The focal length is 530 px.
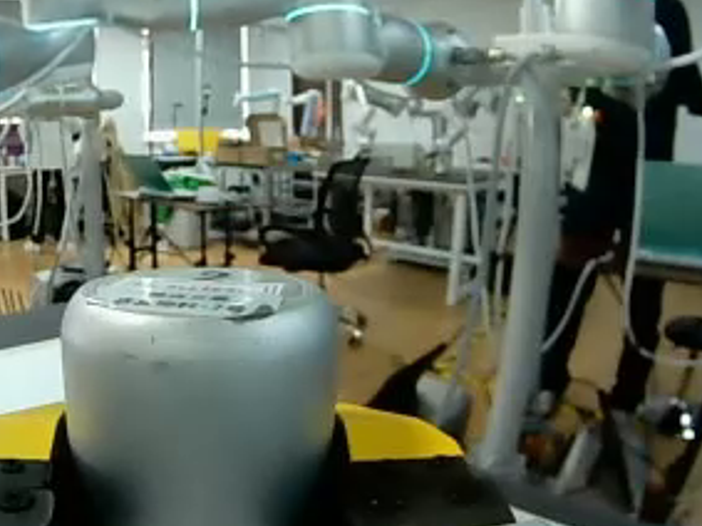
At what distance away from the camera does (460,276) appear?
3.25 metres

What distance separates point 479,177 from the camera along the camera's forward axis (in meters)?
3.66

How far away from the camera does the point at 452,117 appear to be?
353.9 cm

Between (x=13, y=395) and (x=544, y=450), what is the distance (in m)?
1.24

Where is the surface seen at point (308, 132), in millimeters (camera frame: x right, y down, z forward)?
(-389, -1248, 4947)

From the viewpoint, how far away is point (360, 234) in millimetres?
2761

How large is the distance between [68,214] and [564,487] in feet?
6.54

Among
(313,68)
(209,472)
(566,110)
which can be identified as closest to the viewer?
(209,472)

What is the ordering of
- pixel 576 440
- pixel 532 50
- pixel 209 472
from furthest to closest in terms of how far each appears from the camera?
pixel 576 440 > pixel 532 50 > pixel 209 472

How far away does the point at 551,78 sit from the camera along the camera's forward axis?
932mm

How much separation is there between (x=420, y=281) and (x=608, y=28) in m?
3.22

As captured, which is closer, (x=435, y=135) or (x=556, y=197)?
(x=556, y=197)

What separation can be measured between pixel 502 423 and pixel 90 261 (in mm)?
1935

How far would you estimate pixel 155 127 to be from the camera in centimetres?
479.5

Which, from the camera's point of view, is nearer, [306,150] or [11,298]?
[11,298]

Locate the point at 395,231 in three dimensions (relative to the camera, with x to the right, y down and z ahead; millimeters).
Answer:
(359, -239, 4199)

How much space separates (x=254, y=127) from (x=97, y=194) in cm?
238.8

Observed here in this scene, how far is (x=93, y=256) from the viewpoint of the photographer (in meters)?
2.23

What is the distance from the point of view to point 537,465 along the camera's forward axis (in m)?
1.24

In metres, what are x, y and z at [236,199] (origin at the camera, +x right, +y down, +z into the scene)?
(-0.522, -0.289, 2.361)

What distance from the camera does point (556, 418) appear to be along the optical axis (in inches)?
54.90

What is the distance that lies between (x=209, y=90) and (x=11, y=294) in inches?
117.45

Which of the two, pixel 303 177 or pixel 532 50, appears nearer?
pixel 532 50
